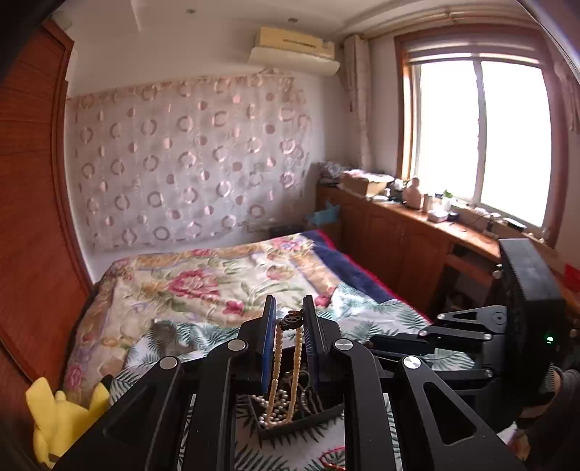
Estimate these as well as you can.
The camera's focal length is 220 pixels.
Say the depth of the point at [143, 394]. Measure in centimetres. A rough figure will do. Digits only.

5

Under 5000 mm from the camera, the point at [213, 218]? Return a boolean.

true

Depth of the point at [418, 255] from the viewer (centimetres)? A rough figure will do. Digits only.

132

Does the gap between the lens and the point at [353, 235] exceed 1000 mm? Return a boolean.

true

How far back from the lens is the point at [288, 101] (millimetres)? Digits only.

1795

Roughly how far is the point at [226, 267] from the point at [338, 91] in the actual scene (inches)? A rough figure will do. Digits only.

84

